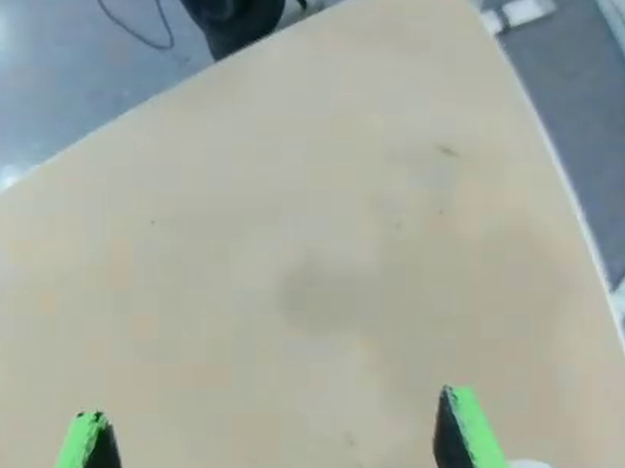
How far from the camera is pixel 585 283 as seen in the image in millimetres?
367

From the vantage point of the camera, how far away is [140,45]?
1.476m

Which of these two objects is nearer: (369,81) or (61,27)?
(369,81)

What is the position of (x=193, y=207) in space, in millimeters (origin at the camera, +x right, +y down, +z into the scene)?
(-92, -21, 432)

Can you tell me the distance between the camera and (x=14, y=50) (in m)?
1.578

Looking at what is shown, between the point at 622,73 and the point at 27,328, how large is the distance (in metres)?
1.463

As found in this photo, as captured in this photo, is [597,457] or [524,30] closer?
[597,457]

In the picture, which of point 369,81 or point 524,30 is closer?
point 369,81

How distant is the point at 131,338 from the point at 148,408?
58mm

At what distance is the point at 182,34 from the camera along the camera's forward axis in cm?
145.3

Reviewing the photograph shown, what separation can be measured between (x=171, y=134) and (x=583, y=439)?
392 millimetres

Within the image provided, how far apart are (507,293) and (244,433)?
21.9 cm

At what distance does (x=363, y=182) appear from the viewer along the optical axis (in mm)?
408

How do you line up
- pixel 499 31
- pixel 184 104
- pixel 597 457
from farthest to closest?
pixel 499 31 > pixel 184 104 > pixel 597 457

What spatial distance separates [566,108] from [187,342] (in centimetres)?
123.2

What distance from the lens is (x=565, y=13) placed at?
4.365 feet

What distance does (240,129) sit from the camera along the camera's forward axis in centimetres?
43.1

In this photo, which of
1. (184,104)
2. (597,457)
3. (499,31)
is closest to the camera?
(597,457)

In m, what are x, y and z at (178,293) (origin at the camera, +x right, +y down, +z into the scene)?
(-0.104, 0.045, 0.428)

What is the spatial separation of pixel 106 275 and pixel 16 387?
14.4 centimetres

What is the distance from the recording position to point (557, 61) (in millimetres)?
1325

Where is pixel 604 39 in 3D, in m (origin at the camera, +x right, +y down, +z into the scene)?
(0.782, -0.525, 1.314)

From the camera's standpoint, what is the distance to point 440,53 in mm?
406
